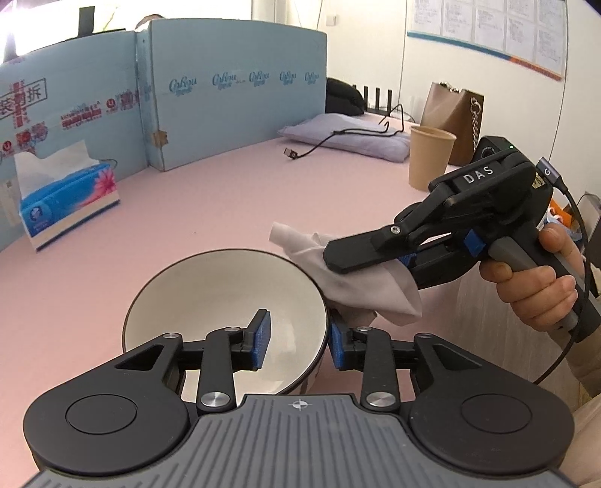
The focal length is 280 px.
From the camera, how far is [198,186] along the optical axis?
0.396m

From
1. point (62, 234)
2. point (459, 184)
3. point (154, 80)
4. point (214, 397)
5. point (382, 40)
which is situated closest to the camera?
point (214, 397)

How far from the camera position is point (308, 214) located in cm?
33.1

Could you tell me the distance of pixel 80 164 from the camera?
332 mm

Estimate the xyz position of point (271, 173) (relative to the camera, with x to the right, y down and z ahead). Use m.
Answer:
(-0.045, -0.125, 0.436)

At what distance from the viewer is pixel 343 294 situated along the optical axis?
0.143 meters

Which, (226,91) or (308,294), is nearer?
(308,294)

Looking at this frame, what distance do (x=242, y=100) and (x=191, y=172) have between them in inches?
7.50

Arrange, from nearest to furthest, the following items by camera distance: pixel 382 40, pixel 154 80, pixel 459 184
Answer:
pixel 459 184, pixel 154 80, pixel 382 40

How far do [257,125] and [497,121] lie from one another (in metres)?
1.827

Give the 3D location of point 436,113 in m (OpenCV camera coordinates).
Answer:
(0.326, -0.330, 0.554)

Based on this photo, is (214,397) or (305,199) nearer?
(214,397)

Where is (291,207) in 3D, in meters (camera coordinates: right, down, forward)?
(-0.010, -0.055, 0.345)

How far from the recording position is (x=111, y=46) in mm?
293

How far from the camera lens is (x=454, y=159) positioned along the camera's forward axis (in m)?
0.524

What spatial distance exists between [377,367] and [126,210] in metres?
0.387

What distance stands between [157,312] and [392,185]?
1.257 ft

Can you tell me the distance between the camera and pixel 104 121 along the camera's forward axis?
0.356 meters

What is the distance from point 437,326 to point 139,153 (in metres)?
0.539

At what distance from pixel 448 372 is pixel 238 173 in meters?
0.428

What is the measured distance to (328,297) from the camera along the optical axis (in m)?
0.150

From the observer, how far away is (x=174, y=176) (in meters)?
0.432
